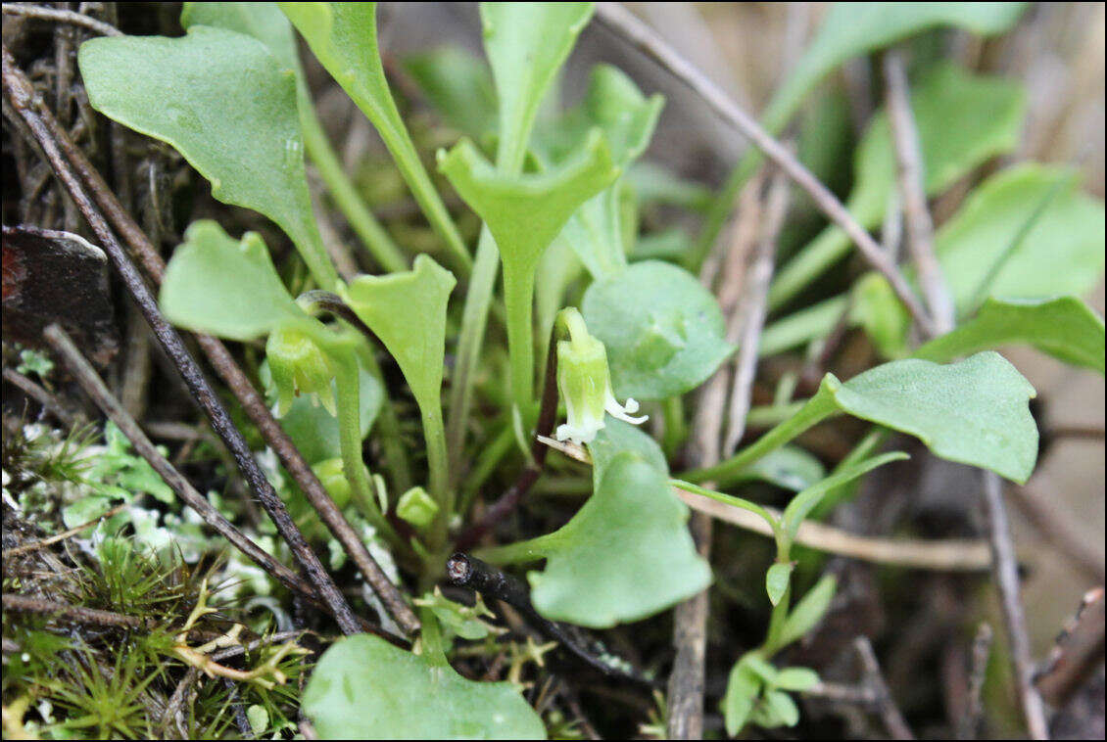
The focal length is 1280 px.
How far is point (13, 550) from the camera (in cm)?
7.4
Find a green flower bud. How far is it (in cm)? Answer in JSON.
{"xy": [586, 383], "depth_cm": 7.6}
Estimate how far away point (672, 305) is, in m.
0.085
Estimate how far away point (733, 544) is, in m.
0.106
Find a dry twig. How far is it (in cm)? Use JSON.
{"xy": [859, 544], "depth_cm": 10.2}
